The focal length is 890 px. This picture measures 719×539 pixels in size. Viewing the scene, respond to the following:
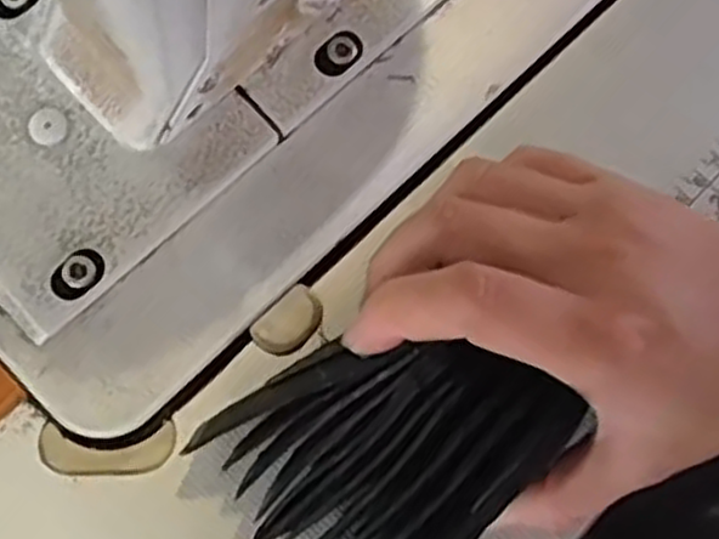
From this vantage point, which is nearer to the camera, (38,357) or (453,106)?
(38,357)

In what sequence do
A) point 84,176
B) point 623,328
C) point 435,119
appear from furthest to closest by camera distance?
point 435,119 > point 84,176 > point 623,328

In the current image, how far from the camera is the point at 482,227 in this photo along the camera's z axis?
9.37 inches

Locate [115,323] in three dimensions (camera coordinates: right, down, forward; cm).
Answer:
(-7.7, 1.7, 28.7)

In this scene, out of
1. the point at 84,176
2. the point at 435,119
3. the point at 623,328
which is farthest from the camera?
the point at 435,119

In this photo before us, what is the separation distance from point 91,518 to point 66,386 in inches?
1.61

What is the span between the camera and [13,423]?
28.5 centimetres

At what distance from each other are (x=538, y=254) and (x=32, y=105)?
166mm

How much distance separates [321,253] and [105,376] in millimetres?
79

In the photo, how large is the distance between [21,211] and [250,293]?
76 mm

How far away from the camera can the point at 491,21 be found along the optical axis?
32.2 centimetres

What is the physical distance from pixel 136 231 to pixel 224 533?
9.7 cm

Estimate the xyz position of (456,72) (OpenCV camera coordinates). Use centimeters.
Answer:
(3.5, -7.1, 31.5)

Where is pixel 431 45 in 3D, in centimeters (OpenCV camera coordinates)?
(2.6, -8.1, 31.6)

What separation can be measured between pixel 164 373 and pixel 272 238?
55 mm

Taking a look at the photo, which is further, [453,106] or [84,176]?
[453,106]

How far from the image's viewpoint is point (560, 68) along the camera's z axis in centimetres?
31.9

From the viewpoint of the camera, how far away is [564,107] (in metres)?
0.32

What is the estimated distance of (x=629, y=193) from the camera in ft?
0.85

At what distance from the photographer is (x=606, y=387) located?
0.763 feet

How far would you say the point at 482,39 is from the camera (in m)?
0.32

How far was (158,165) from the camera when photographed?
288mm
